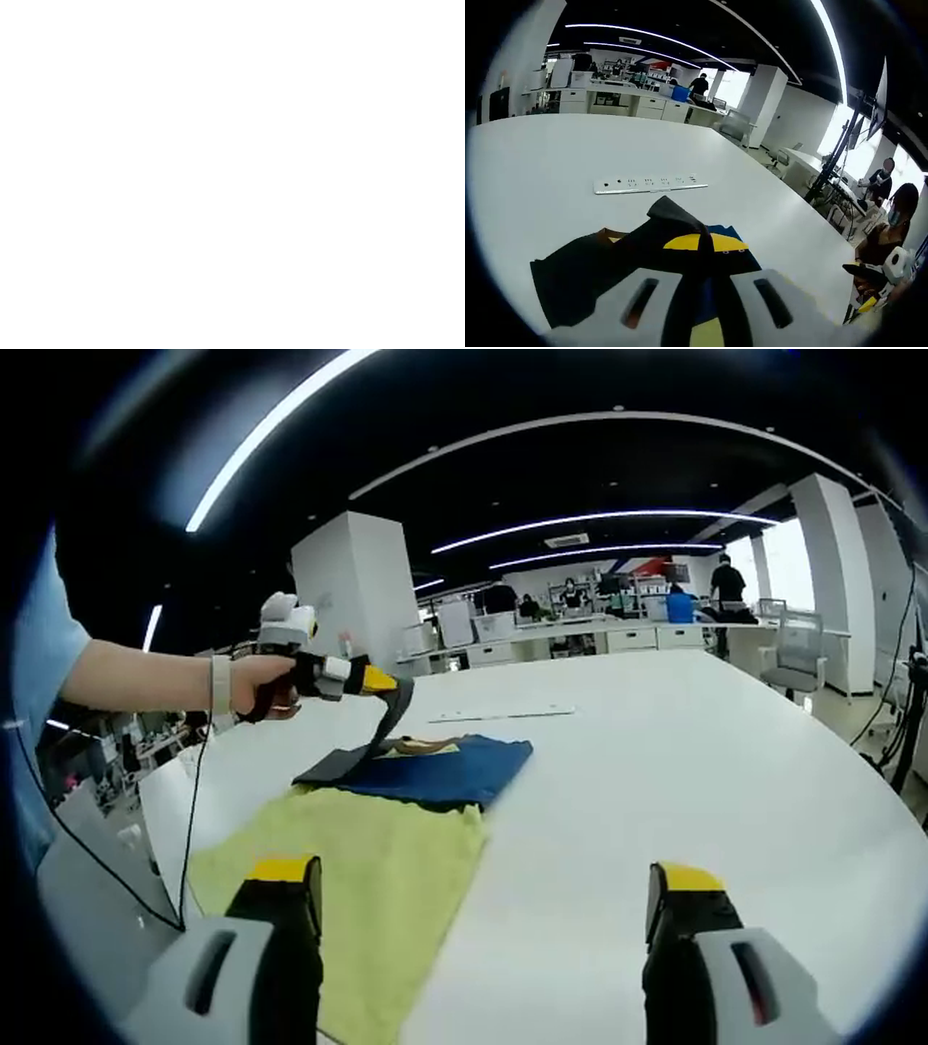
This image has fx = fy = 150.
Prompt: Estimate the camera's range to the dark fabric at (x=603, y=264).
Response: roughly 14.3cm

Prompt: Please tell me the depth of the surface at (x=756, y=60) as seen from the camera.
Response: roughly 374.2cm

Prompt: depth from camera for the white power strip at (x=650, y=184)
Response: roughly 33.8cm

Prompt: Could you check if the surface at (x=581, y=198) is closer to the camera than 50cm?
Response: yep

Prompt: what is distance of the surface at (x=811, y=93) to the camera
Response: roughly 351.9cm

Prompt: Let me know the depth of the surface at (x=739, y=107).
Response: roughly 472.8cm

